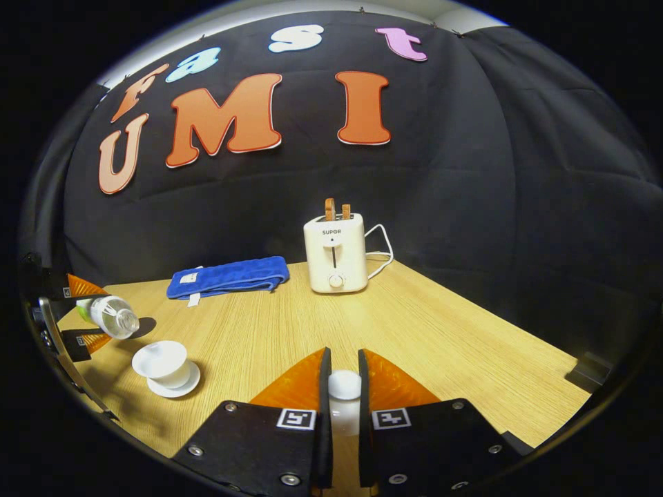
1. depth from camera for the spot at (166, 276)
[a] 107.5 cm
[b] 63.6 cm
b
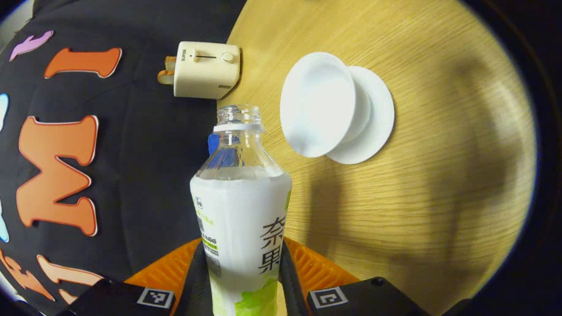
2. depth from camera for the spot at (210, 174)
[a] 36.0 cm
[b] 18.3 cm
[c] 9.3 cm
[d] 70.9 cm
c
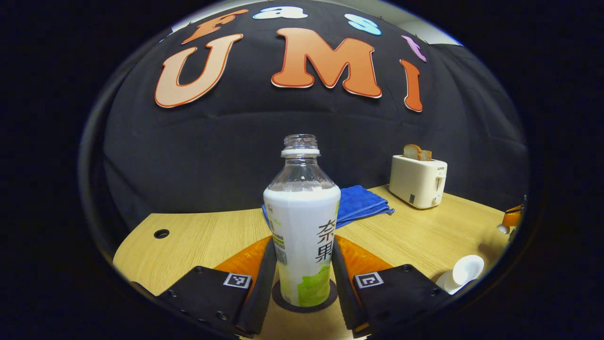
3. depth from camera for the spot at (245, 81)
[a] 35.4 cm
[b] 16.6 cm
a
